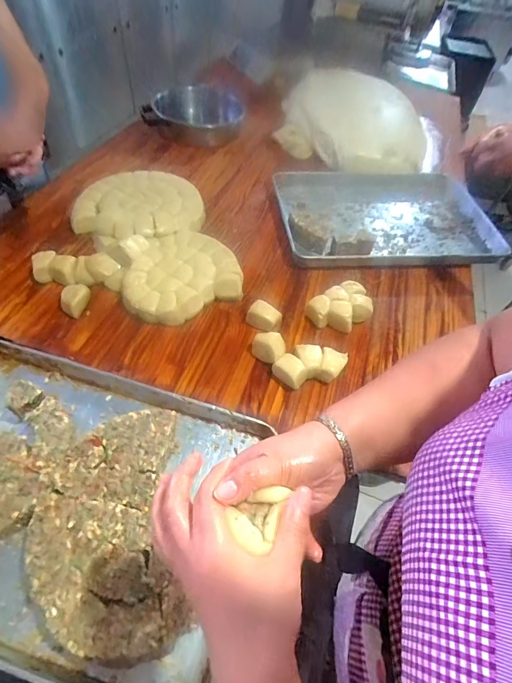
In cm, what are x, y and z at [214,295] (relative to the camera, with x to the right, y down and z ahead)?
(-9.3, -10.2, 79.8)

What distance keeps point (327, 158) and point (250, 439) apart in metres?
1.195

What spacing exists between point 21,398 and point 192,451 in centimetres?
31.1

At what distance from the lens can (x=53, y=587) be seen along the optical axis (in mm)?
474

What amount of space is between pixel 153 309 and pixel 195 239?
0.242 meters

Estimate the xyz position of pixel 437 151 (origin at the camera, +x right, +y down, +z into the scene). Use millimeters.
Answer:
(734, -766, 1435)

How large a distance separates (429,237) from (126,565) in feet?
3.518

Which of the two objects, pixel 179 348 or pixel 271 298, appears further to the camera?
pixel 271 298

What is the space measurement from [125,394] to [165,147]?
3.540 ft

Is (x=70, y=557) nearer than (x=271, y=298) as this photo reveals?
Yes

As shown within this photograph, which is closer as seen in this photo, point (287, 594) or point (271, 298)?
point (287, 594)

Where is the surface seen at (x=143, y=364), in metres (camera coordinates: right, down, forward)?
(-0.222, 0.046, 0.704)

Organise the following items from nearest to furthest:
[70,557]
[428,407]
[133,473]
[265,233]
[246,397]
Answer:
[428,407], [70,557], [133,473], [246,397], [265,233]

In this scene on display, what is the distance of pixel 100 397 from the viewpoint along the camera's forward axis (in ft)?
2.284

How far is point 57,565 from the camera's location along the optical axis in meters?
0.485

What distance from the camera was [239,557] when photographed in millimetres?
246

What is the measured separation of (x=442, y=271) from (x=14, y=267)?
42.08 inches

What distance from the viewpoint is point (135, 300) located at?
0.747 meters

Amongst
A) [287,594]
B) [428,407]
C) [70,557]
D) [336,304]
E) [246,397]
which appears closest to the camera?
[287,594]

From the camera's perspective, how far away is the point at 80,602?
0.467 metres

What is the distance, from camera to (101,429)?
0.601 m

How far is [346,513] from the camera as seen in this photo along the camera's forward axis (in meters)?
0.618

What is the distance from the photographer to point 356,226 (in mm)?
1058
